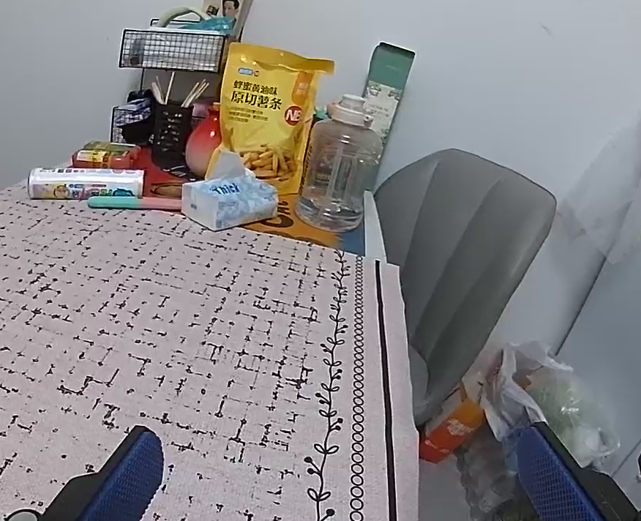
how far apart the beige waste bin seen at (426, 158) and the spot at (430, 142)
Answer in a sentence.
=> I don't see a beige waste bin.
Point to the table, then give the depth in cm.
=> (82, 332), 39.6 cm
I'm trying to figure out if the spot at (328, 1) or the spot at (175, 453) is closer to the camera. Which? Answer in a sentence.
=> The closer one is the spot at (175, 453).
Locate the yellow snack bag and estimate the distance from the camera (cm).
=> (273, 119), 81.2 cm
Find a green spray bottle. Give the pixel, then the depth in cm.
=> I can't tell, because I don't see any green spray bottle.
